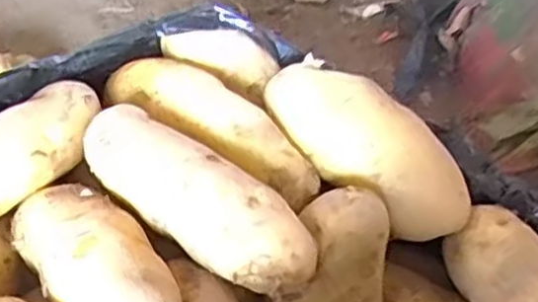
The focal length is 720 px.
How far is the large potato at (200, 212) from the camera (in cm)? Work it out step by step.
Edges: (86, 130), (313, 276)
Real size ≈ 17.1 cm
Size in the image = sqrt((313 - 86)^2 + (276 - 130)^2) = 270 px
Depth = focal length * real size / size in the image = 720 * 17.1 / 270 = 45.6 cm
